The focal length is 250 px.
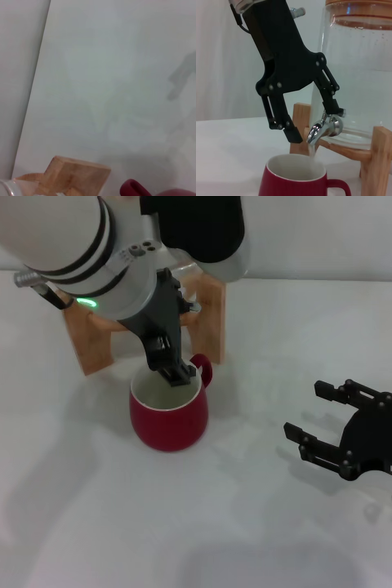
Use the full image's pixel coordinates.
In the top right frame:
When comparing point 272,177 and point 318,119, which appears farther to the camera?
point 318,119

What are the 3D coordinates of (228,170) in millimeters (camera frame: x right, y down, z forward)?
(-126, 140, 483)

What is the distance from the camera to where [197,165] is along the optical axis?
0.49 metres

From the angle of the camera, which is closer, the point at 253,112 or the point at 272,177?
the point at 272,177

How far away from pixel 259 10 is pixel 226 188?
1.029ft

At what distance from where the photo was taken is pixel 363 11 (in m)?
0.33

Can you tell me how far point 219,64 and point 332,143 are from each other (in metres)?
0.99

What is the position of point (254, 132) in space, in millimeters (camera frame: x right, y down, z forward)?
(-111, 97, 706)

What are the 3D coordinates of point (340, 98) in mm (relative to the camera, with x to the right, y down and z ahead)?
(68, 0, 366)

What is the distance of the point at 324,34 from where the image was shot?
0.38m

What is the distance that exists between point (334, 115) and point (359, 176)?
226mm

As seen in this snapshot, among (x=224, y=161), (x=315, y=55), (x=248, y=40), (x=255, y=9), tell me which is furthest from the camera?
(x=248, y=40)

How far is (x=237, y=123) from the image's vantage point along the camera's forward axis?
763mm

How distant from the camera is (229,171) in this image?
0.48 m

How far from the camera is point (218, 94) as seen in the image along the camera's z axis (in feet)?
4.16

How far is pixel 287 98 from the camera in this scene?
841 mm

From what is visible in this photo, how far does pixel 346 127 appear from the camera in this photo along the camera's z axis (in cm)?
37.0

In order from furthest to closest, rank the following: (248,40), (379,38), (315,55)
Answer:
(248,40)
(379,38)
(315,55)

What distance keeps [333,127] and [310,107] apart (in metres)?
0.07

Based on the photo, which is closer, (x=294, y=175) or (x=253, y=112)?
(x=294, y=175)

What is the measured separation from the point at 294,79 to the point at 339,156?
14.99 inches

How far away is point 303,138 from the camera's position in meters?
0.45

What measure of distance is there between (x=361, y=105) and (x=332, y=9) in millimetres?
146
